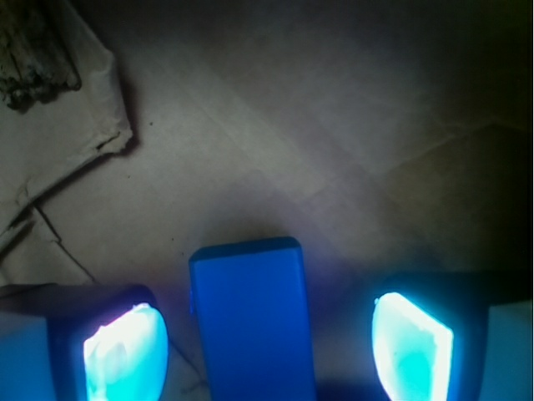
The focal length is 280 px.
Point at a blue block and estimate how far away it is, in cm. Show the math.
Position in the image: (249, 284)
Opposite edges: (200, 328), (308, 317)
Size in pixels = sqrt((308 - 200)^2 + (328 - 317)^2) = 109 px
Real size ≈ 2.8 cm
Depth = focal length * real size / size in pixels = 280 * 2.8 / 109 = 7.2 cm
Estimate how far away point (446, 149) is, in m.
0.066
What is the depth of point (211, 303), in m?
0.069
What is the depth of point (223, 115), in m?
0.078
